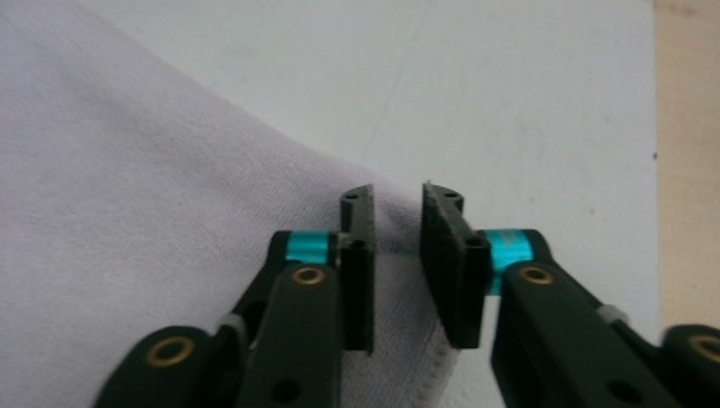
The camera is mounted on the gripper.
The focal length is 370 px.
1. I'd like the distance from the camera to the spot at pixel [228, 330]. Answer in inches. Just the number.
2.4
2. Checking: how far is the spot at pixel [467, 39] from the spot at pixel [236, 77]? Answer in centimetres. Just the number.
11.7
